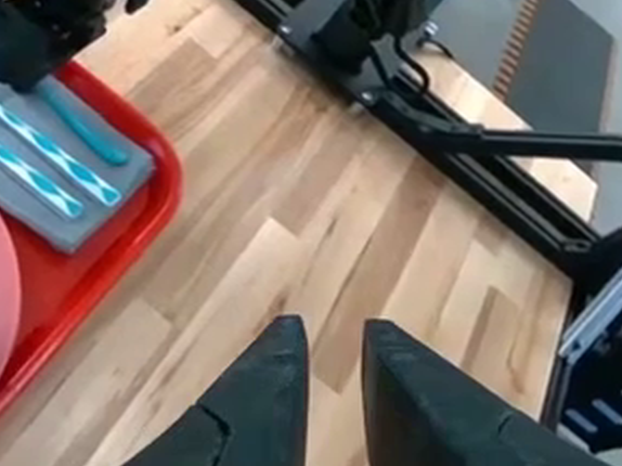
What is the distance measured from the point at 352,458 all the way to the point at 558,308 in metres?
0.331

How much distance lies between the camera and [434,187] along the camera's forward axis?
0.761 metres

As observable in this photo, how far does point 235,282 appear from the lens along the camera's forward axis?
0.573 meters

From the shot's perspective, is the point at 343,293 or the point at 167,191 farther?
the point at 343,293

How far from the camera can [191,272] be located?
557 millimetres

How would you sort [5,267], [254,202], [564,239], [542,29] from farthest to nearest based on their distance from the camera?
1. [542,29]
2. [564,239]
3. [254,202]
4. [5,267]

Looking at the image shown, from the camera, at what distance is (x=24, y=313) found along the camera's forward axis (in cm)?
46.8

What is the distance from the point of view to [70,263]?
50.3 cm

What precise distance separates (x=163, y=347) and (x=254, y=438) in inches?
18.16

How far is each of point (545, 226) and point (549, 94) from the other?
2145mm

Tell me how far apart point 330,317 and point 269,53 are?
0.295 m

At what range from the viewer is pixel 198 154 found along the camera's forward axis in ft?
2.027

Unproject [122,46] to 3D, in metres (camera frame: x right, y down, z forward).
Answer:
(-0.173, -0.171, 0.635)

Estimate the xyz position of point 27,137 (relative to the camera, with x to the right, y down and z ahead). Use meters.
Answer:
(-0.215, -0.072, 0.520)

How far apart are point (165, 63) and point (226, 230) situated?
0.586 ft

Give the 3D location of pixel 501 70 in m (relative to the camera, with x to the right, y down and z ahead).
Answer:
(0.720, -0.617, 2.696)

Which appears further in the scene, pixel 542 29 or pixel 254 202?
pixel 542 29

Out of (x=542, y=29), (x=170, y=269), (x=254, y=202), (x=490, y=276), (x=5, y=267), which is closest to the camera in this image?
(x=5, y=267)

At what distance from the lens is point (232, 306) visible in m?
0.561

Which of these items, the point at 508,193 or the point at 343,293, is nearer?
the point at 343,293

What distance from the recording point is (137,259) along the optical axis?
1.761 feet

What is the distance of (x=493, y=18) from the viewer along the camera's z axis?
2.867 metres

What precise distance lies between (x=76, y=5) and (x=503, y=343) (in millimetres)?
494
